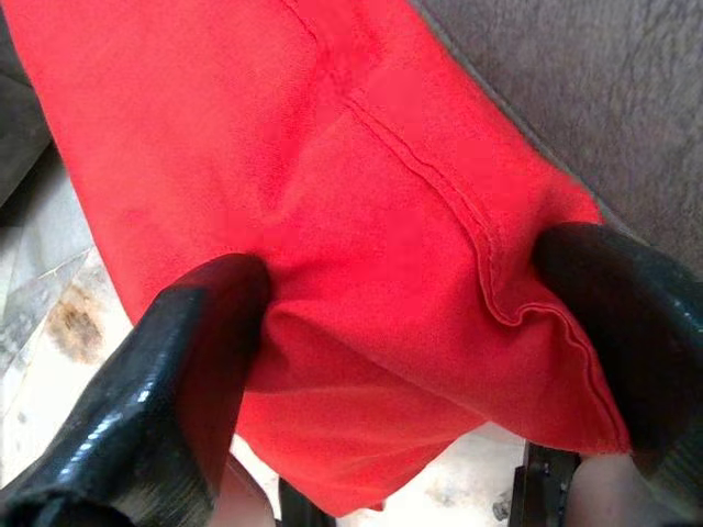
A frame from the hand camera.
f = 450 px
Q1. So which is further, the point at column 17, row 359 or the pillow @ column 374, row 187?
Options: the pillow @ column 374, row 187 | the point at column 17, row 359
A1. the point at column 17, row 359

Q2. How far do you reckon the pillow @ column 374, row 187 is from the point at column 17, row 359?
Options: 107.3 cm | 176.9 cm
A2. 107.3 cm

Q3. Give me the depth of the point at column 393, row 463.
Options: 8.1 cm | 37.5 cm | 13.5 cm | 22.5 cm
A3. 13.5 cm

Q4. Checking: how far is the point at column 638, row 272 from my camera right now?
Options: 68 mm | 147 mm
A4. 68 mm

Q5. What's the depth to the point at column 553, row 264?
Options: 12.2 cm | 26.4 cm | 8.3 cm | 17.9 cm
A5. 8.3 cm

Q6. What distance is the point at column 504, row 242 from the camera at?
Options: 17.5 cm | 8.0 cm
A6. 8.0 cm

